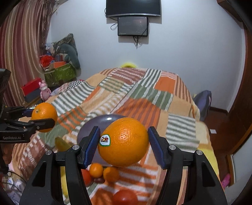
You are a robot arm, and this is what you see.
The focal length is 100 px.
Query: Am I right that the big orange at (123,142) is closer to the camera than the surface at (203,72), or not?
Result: Yes
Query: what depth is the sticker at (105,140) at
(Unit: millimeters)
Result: Approximately 96 mm.
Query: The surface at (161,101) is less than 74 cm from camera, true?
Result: Yes
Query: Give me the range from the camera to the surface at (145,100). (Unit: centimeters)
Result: I'd say 42 cm.
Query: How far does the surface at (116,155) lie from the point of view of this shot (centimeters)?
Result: The surface at (116,155) sits about 9 cm away.
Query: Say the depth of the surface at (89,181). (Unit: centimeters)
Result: I'd say 15 cm.
